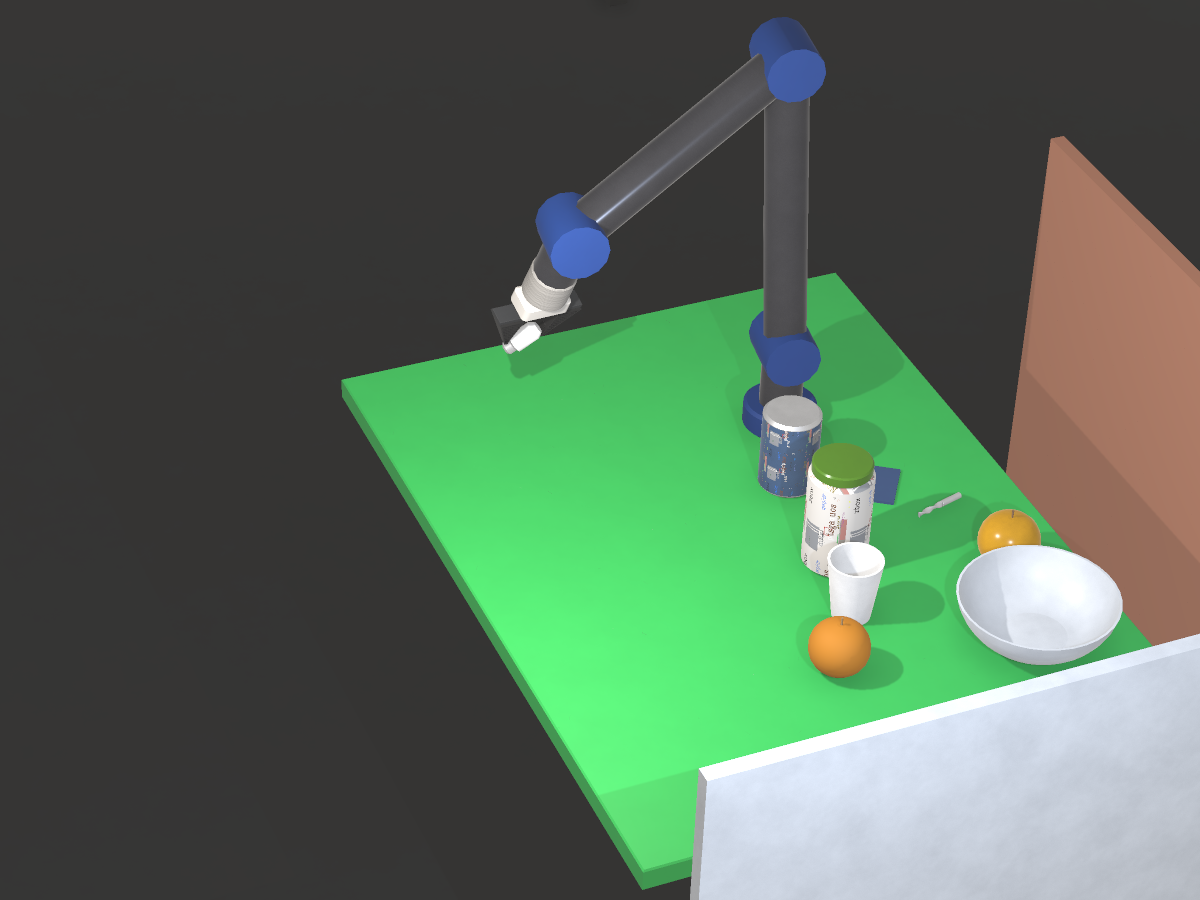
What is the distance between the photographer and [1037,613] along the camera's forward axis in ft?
12.79

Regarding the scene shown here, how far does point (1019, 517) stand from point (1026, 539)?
1.20 inches

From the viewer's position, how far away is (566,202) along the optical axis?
12.607 feet

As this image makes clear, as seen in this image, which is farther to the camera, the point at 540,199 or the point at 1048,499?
the point at 540,199

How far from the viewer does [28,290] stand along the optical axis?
569.7cm

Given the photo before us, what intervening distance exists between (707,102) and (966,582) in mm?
644

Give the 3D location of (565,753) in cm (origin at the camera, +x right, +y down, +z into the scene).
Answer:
(-3.9, 34.3, 369.8)

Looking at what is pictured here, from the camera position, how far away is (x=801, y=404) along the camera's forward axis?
4.04 metres

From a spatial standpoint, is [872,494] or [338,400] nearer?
[872,494]

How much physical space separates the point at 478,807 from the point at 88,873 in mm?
560

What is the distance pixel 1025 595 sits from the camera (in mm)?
3910

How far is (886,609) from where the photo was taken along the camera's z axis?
153.57 inches

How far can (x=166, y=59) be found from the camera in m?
6.34

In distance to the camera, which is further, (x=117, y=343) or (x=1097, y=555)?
(x=117, y=343)

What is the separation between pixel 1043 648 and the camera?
12.619 ft

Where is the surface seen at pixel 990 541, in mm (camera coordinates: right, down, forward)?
(469, 110, 3930)

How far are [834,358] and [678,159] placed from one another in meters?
0.57
